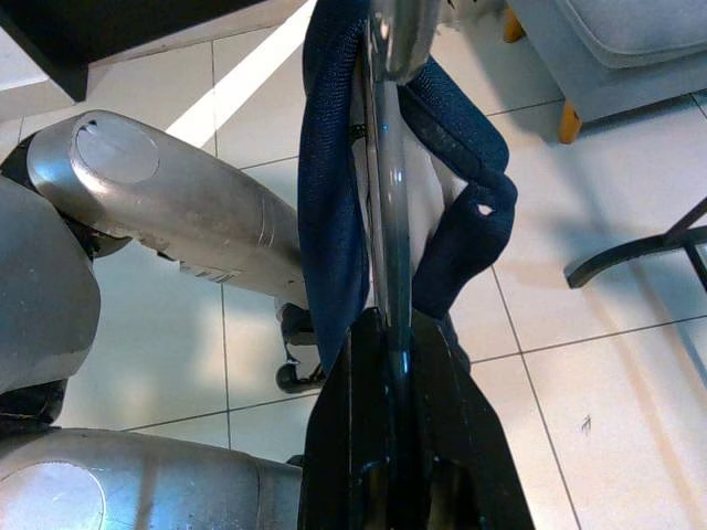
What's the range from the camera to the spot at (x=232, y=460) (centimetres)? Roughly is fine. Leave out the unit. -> 25
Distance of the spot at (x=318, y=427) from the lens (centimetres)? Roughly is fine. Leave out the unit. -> 7
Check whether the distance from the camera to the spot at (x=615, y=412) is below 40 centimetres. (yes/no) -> No
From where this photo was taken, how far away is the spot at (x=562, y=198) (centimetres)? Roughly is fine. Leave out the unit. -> 96
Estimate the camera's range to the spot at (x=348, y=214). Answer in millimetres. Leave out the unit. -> 150
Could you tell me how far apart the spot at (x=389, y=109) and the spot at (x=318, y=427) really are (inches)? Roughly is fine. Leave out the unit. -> 2
